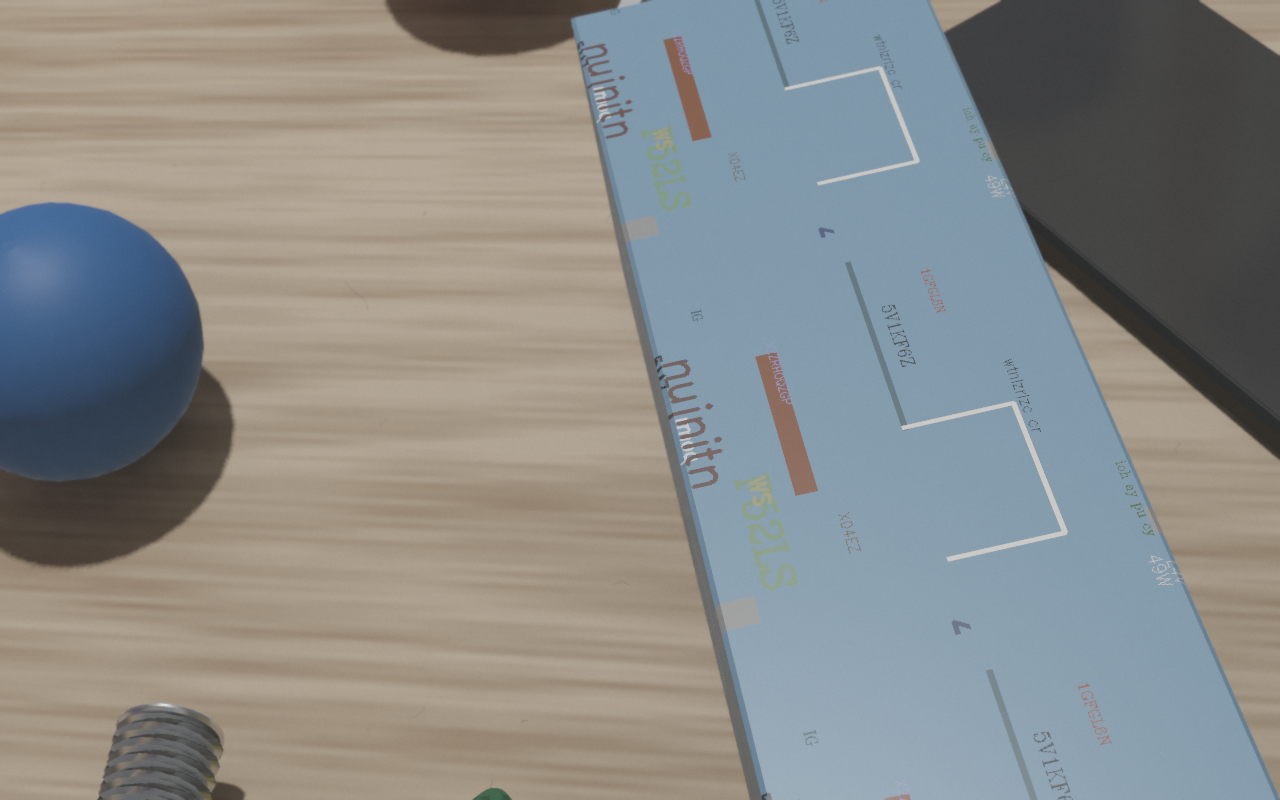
Input: I'm trying to tell which is farther from the camera, the spot at pixel (682, 388) or the ball at pixel (90, 342).
1: the ball at pixel (90, 342)
2: the spot at pixel (682, 388)
Output: 1
Input: How far off is the spot at pixel (1100, 27) from whoever took this picture?
1: 27.3 cm
2: 45.8 cm
Output: 2
Input: Compute the depth of the spot at pixel (1071, 91) in camera coordinates.
1: 44.5 cm
2: 23.6 cm
Output: 1
Input: Work out how far the spot at pixel (1034, 223) is from the camera's viewpoint.
1: 21.3 cm
2: 42.3 cm
Output: 2
Input: Depth-wise, which is further back, the spot at pixel (41, 144) or the spot at pixel (92, 395)?
1: the spot at pixel (41, 144)
2: the spot at pixel (92, 395)
Output: 1
Input: So how far away from us is the spot at pixel (1075, 478) in this picture?
1: 17.2 cm
2: 9.9 cm
3: 29.8 cm
4: 5.7 cm
Output: 3
Input: What's the straight distance from the ball at pixel (90, 342) over to the spot at pixel (1100, 27)?
1: 12.4 cm
2: 44.6 cm
3: 23.5 cm
4: 84.7 cm
Output: 3
